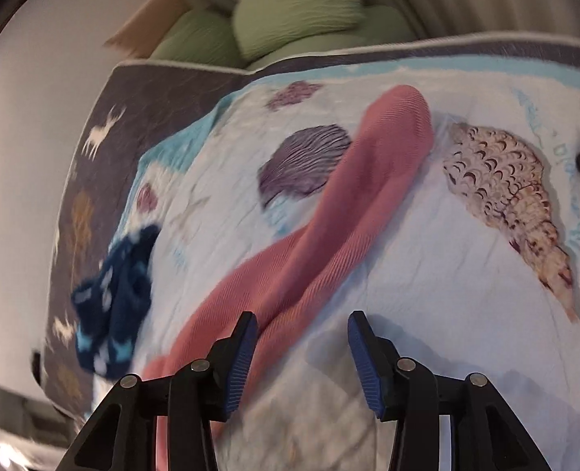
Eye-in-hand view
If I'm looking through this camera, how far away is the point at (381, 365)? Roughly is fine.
71 mm.
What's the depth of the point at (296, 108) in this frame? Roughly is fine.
295 mm.
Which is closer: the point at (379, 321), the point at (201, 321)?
The point at (379, 321).
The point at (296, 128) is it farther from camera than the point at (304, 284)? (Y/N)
Y.
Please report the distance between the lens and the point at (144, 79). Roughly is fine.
690 mm.
